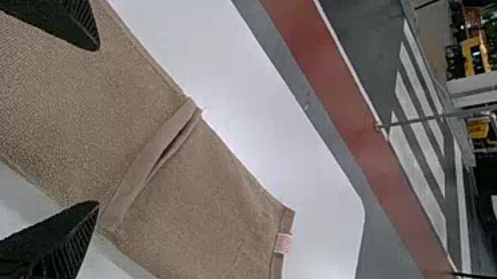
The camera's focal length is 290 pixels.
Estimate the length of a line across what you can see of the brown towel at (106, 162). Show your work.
Physical span ~ 16.7 cm
Edge pixels: (60, 202), (183, 96)
Span in the image = sqrt((183 - 60)**2 + (202 - 96)**2) = 162 px
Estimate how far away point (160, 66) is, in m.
0.334
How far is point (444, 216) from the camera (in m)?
4.189
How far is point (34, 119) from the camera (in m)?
0.233
